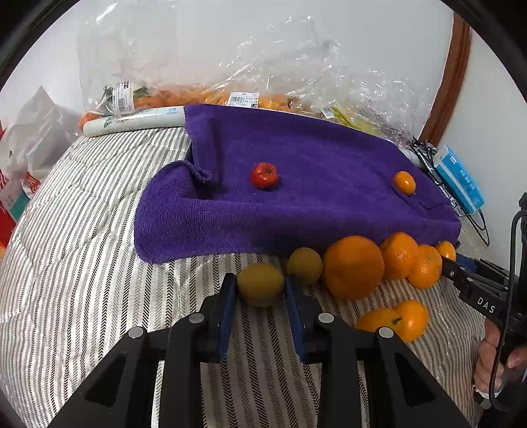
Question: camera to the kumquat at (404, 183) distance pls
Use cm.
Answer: The kumquat at (404, 183) lies at roughly 21.9 cm from the camera.

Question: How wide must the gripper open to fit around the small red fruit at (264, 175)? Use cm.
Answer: In reality, the small red fruit at (264, 175) is 2.5 cm wide.

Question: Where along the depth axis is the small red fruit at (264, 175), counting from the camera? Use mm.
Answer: The camera is separated from the small red fruit at (264, 175) by 169 mm.

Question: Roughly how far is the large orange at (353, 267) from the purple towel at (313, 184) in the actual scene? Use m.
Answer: The actual distance between the large orange at (353, 267) and the purple towel at (313, 184) is close to 0.116 m.

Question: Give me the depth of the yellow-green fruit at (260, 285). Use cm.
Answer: Along the camera's viewing axis, the yellow-green fruit at (260, 285) is 10.8 cm out.

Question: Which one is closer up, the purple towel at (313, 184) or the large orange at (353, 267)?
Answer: When the purple towel at (313, 184) and the large orange at (353, 267) are compared by distance to the camera, the closer is the large orange.

